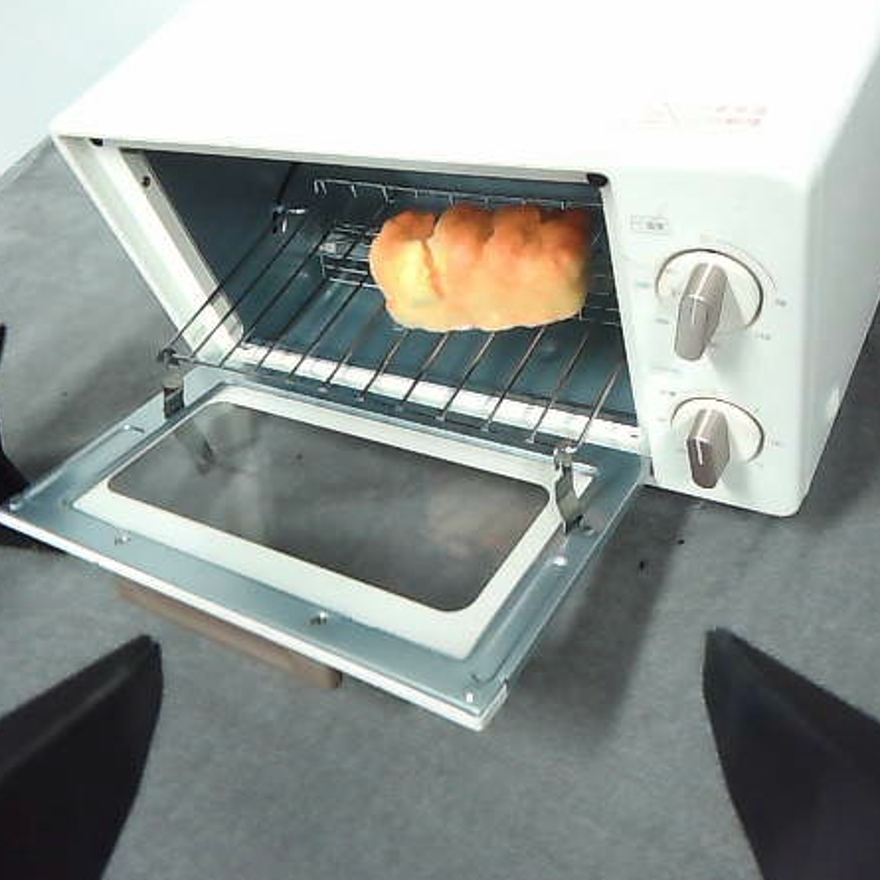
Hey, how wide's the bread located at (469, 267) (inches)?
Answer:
about 2.3 inches
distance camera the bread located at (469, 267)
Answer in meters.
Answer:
about 0.409 meters
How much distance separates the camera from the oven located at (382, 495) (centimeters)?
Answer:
about 50.0 centimeters
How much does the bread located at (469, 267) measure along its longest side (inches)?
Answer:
about 4.0 inches
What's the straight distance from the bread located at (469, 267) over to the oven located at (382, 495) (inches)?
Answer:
about 5.9 inches
